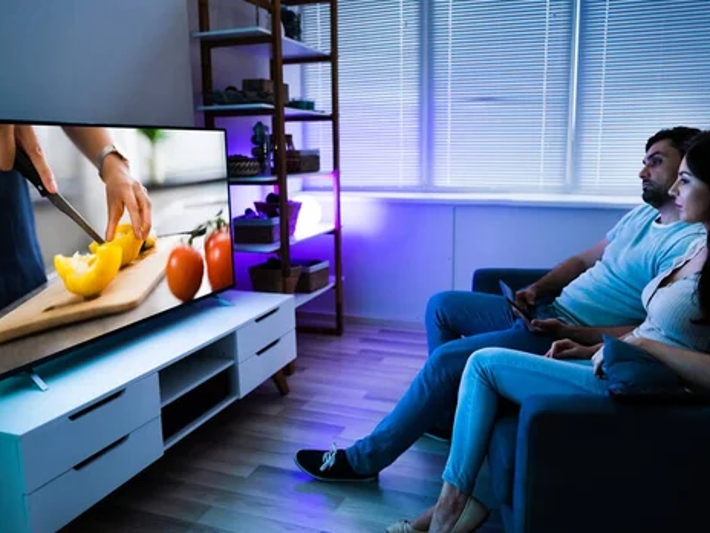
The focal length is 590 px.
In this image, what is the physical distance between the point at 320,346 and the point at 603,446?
2.23 m

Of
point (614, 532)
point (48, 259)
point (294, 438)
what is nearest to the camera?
point (614, 532)

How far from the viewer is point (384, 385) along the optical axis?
2784 millimetres

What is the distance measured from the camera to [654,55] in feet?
10.2

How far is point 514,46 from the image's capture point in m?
3.32

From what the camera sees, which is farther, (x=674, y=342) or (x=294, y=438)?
(x=294, y=438)

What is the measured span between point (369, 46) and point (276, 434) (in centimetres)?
240

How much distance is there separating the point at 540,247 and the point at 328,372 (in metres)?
1.38

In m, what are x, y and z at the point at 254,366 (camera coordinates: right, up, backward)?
(-0.41, -0.41, -2.41)

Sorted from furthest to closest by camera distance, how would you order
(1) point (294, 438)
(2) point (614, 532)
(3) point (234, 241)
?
(3) point (234, 241)
(1) point (294, 438)
(2) point (614, 532)

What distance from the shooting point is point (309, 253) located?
3.78m

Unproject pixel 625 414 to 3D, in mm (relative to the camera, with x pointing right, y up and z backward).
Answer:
(569, -311, -1243)

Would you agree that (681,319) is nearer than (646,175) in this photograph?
Yes

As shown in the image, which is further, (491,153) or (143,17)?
(491,153)

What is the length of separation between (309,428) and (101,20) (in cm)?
174

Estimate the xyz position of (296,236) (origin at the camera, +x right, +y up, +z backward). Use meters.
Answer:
(-0.31, 0.16, -3.12)

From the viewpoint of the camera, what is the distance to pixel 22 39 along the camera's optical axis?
74.3 inches

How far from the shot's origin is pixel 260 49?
3156mm

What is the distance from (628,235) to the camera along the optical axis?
6.76 feet

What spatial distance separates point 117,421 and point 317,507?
66 centimetres

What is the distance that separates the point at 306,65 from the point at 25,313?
8.60 ft

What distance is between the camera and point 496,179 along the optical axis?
3.50 meters

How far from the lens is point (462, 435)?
5.27 feet
